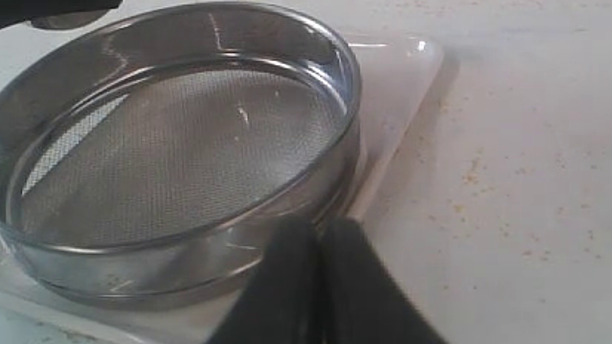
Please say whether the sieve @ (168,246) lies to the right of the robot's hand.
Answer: no
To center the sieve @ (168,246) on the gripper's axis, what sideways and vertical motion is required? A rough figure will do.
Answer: Move the gripper 6 cm to the left and 9 cm down.
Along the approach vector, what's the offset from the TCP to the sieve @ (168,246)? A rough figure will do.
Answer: 16 cm from the fingertips.
